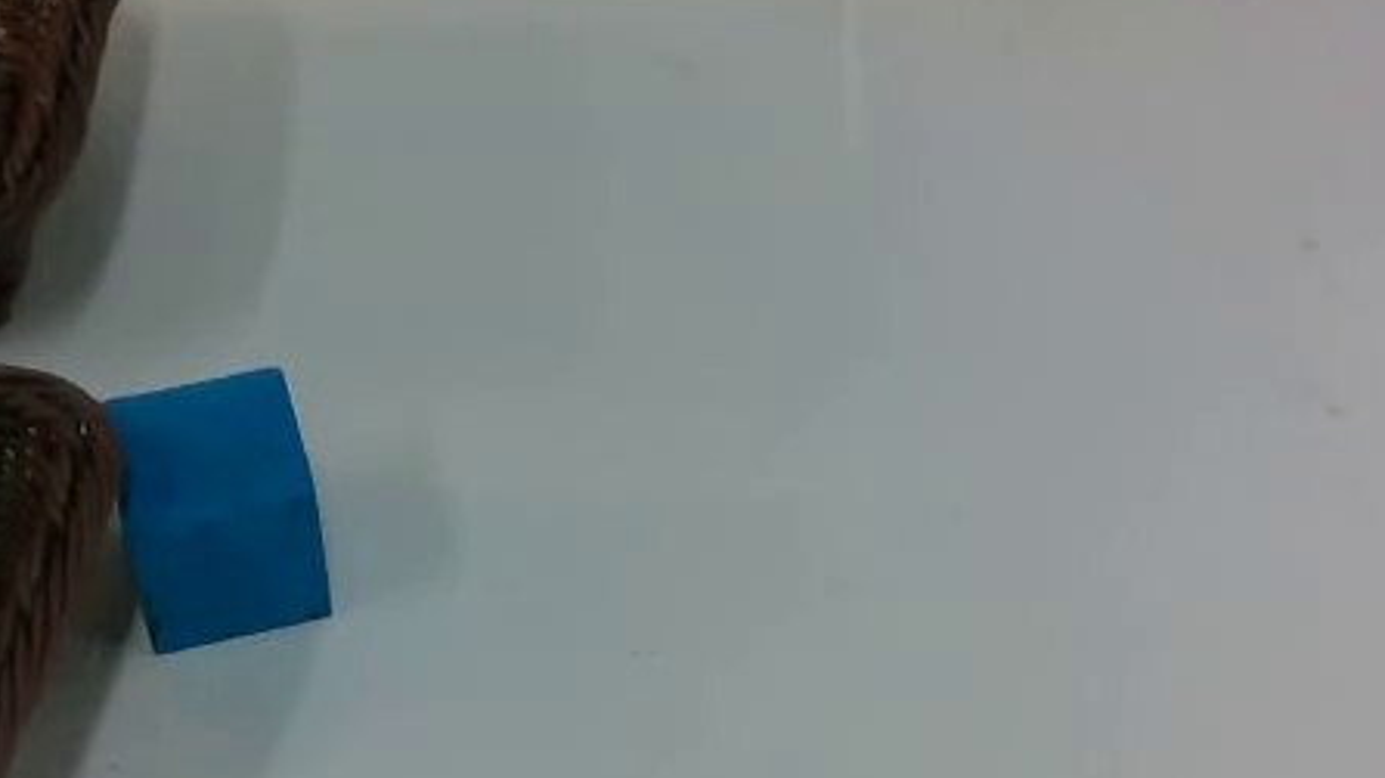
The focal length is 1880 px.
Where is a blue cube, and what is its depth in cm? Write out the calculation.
Position in the image: (218, 506)
Edges: (193, 386), (243, 632)
Span in pixels = sqrt((243 - 193)**2 + (632 - 386)**2) = 251 px
Actual span ~ 6.6 cm
Depth = focal length * actual span / span in pixels = 1880 * 6.6 / 251 = 49.4 cm
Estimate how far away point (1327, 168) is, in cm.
61.4
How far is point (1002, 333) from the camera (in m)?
0.570
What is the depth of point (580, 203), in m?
0.617
